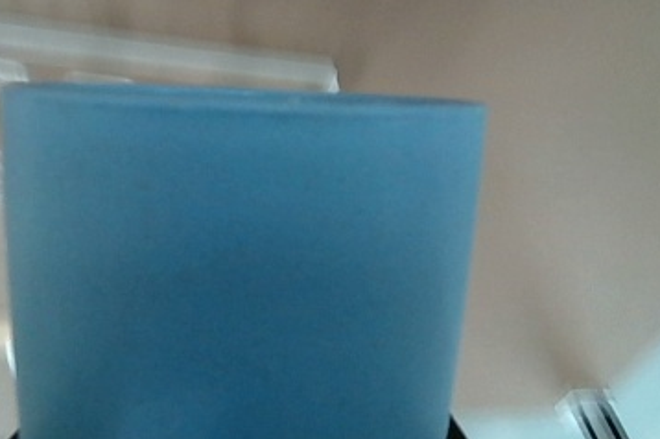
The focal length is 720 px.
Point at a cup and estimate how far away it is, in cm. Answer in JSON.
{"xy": [240, 261], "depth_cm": 9.0}
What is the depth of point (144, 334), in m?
0.090
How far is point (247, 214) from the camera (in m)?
0.090
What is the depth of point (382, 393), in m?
0.102
